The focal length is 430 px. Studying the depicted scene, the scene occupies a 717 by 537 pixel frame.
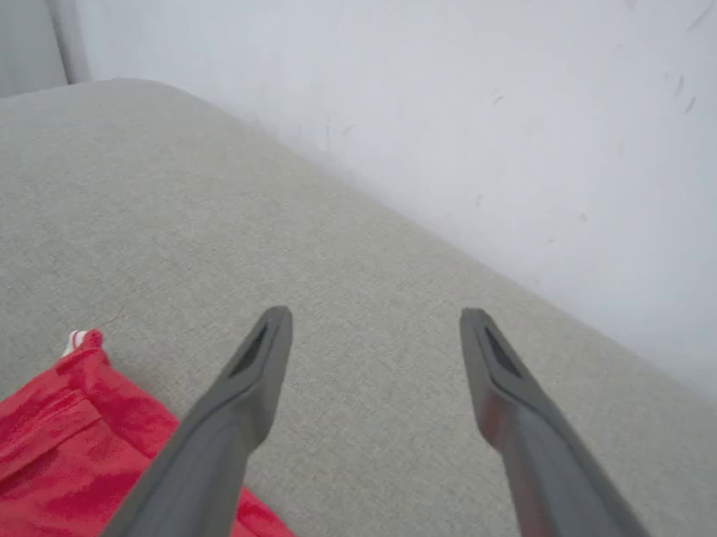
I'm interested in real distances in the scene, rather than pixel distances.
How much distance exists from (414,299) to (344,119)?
39.3cm

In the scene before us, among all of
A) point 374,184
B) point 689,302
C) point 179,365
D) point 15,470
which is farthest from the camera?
point 374,184

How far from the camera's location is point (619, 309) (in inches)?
20.69

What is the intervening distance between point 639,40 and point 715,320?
1.043ft

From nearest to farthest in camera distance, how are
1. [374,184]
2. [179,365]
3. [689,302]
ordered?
[179,365] < [689,302] < [374,184]

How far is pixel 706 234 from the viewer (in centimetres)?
43.4

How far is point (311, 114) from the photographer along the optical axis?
0.70 m

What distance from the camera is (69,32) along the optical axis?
3.459 feet

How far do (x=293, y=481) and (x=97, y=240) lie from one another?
0.28m

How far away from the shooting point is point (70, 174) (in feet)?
1.54

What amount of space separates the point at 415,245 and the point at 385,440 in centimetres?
24.3

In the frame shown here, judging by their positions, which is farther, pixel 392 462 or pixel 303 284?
pixel 303 284

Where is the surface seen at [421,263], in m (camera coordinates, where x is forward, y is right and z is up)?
(0.430, 0.064, 0.005)

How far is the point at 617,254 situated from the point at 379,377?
37.4 cm

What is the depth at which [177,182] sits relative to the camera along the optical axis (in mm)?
488

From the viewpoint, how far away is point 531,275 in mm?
581

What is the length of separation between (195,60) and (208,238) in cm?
56.3

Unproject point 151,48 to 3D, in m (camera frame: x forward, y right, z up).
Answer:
(0.887, -0.410, 0.436)

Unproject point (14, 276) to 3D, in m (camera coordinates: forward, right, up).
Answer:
(0.343, -0.271, -0.006)

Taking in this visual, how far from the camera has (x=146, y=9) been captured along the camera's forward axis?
845 mm

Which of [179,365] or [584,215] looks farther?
[584,215]

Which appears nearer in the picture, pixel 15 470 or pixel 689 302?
pixel 15 470

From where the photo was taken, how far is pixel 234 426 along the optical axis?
0.07m
